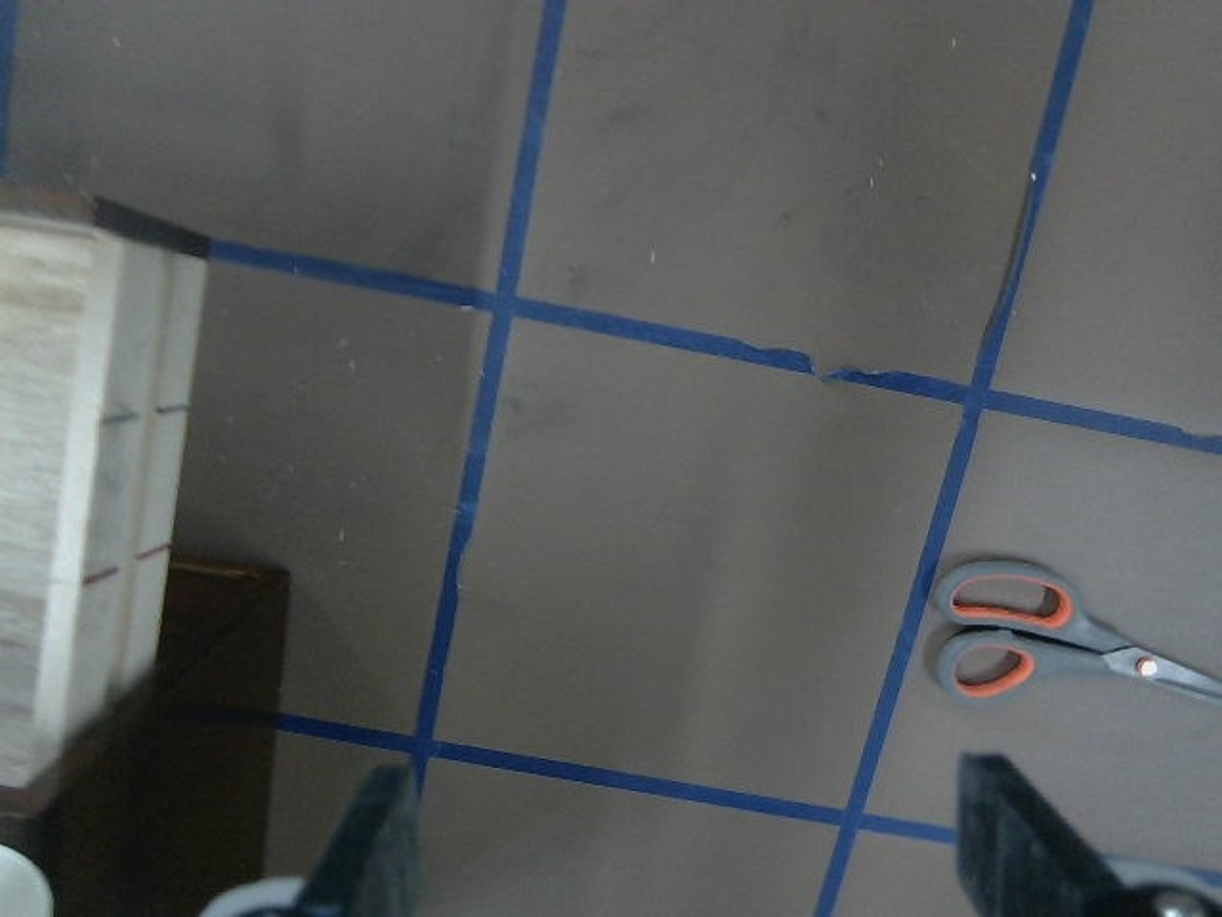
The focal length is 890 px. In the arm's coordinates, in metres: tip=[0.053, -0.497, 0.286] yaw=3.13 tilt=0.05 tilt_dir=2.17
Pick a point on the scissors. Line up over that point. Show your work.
Scissors: pixel (1045, 640)
Where the gripper would land: (627, 492)
Gap right in the picture ~ 0.223 m
Gap up in the picture ~ -0.087 m
Picture right, in the arm's axes = (cos(yaw), sin(yaw)) = (cos(3.13), sin(3.13)) = (-1.000, 0.012)
Picture up, in the arm's axes = (-sin(yaw), cos(yaw)) = (-0.012, -1.000)
Move = gap right * picture right + gap up * picture up = 0.223 * (-1.000, 0.012) + (-0.087) * (-0.012, -1.000) = (-0.222, 0.090) m
New position = tip + move = (0.053, -0.497) + (-0.222, 0.090) = (-0.169, -0.407) m
Distance to move = sqrt((-0.222)**2 + 0.090**2) = 0.240 m
Already lined up (within 0.02 m)? 0.240 >= 0.02, so no
